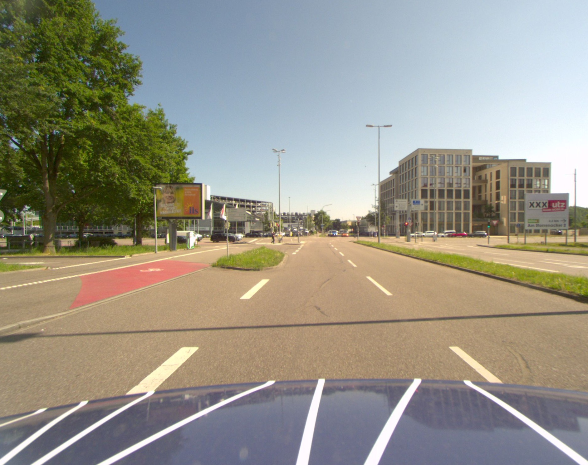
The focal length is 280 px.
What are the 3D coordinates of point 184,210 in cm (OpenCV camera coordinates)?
(-831, -168, 2312)

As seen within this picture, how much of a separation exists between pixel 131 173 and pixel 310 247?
56.9 feet

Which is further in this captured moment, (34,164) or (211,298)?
(34,164)

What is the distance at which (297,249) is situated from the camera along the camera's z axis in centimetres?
2810

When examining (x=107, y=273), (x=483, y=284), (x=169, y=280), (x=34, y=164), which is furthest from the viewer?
(x=34, y=164)

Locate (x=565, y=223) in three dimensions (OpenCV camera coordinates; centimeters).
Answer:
(3178, -104, 3006)

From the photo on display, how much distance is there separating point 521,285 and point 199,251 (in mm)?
22574

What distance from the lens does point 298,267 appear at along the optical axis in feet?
45.8

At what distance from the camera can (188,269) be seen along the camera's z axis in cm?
1415

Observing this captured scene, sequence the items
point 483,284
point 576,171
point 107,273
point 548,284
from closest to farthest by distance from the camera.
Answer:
point 548,284 → point 483,284 → point 107,273 → point 576,171

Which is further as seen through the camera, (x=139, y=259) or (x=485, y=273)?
(x=139, y=259)

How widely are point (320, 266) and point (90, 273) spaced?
32.3ft

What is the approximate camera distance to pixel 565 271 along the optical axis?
10634 millimetres

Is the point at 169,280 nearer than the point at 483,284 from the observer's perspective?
No

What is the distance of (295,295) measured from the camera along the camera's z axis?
7730 millimetres

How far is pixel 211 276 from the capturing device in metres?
12.2

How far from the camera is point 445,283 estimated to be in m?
8.33

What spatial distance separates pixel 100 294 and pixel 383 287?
8224 millimetres

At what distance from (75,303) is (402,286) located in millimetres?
8731

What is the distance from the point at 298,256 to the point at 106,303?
13.1 m

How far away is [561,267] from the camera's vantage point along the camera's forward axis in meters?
11.8

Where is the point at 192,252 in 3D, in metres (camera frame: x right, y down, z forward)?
(-7.72, 1.58, 23.02)

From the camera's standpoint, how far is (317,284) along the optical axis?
9196 millimetres
